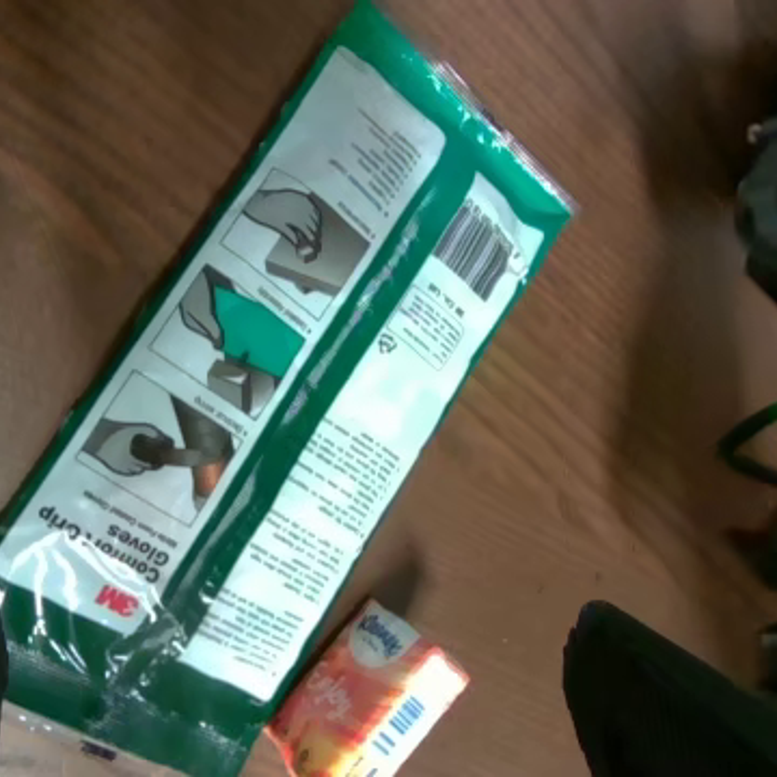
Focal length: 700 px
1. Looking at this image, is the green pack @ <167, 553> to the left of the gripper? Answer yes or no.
yes
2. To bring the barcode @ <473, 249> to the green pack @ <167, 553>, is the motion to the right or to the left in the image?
left
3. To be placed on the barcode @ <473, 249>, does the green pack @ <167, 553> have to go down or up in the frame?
up
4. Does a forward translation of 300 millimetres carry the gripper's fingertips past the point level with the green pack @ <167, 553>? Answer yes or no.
yes
